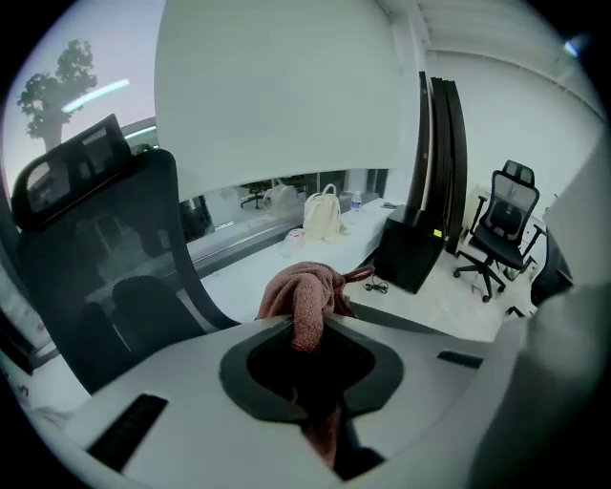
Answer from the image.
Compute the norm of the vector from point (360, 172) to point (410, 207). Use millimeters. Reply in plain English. Somewhere around 805 mm.
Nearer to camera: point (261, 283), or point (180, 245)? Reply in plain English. Should be point (180, 245).
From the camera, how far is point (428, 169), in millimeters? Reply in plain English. Roughly 1119 mm.
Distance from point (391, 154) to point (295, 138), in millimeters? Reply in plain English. 1104 mm or so.
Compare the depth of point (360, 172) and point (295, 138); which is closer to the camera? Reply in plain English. The nearer one is point (295, 138).
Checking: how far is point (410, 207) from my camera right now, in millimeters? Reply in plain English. Close to 994 mm.
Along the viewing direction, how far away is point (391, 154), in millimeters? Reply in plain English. Looks like 1107 mm.
